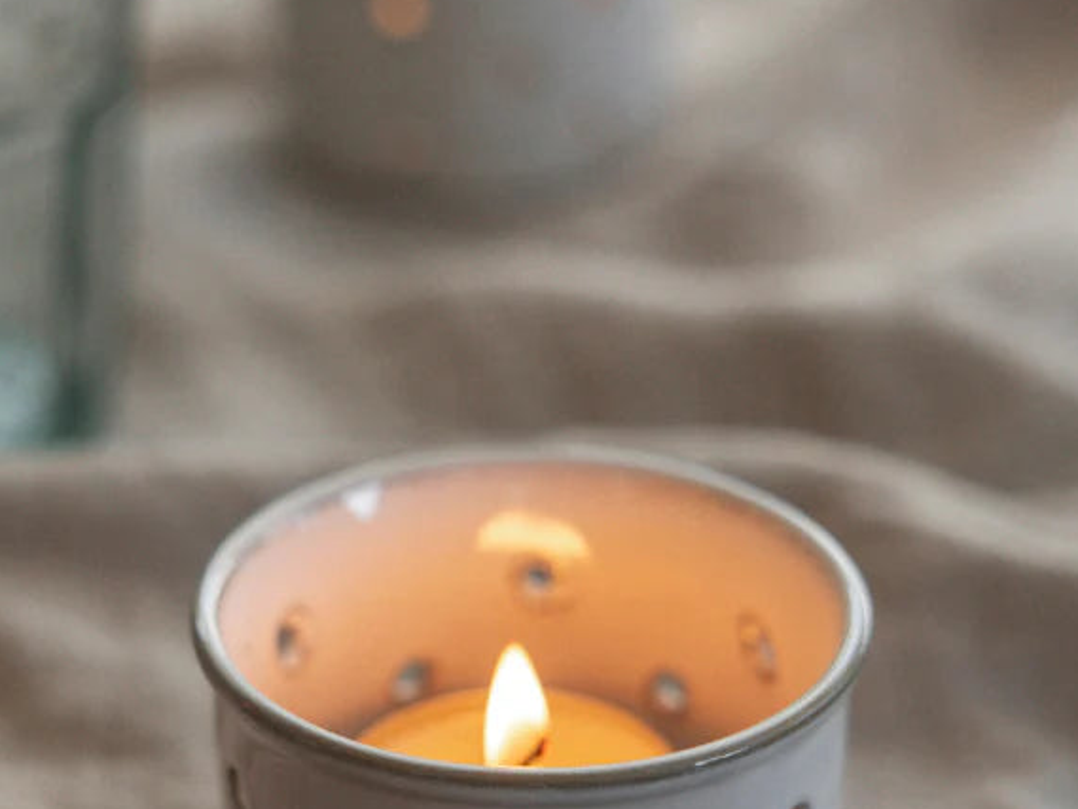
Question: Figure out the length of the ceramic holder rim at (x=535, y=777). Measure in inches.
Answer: 2.8 inches.

